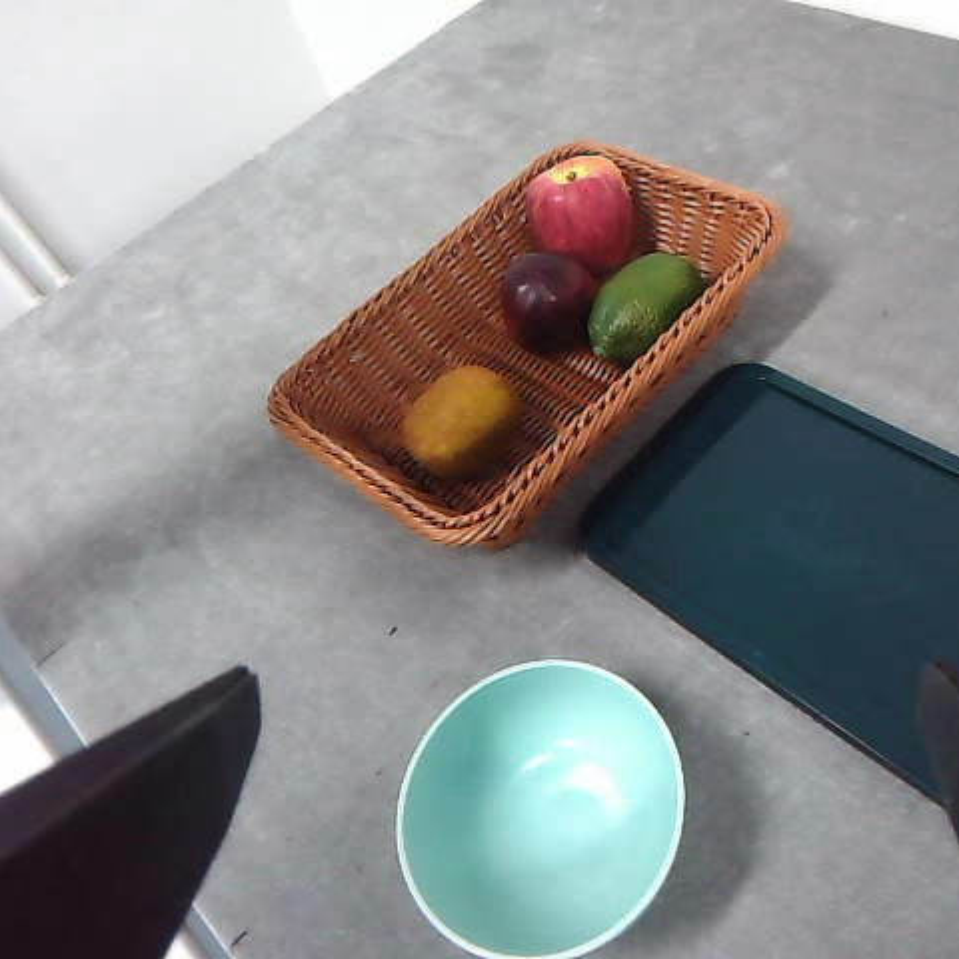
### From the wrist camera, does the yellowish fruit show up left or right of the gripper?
Left for the yellowish fruit.

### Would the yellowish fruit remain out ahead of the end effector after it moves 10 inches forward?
yep

